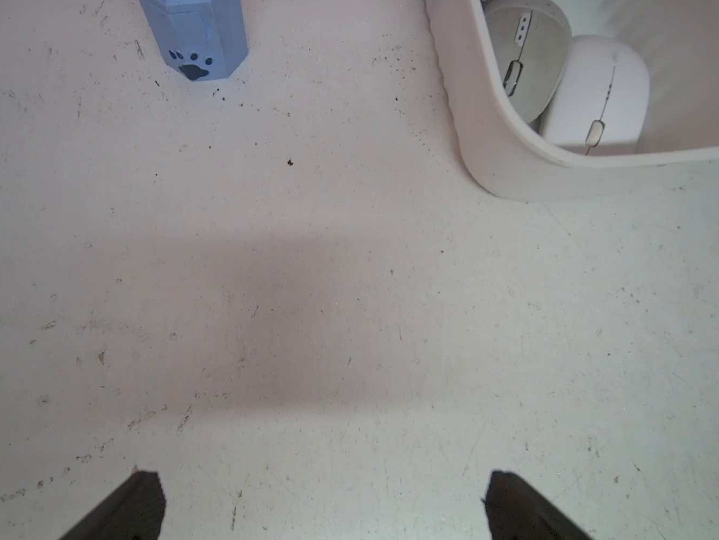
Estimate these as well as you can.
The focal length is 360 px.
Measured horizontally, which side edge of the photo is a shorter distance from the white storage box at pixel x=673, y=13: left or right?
Right
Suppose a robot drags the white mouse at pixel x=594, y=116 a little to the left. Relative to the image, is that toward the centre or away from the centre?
Toward the centre
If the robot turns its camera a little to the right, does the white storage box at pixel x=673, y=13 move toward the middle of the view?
Yes
